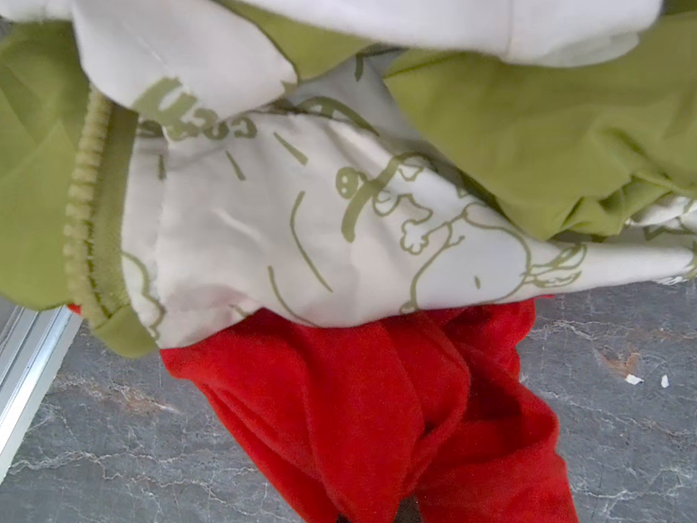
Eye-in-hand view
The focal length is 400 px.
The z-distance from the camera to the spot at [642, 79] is 0.080 metres.
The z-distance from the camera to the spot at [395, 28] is 0.081 metres.
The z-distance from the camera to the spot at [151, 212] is 0.092 metres.
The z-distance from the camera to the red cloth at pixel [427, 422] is 0.092 metres.
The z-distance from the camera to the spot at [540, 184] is 0.084 metres.
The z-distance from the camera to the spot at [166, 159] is 0.095 metres.
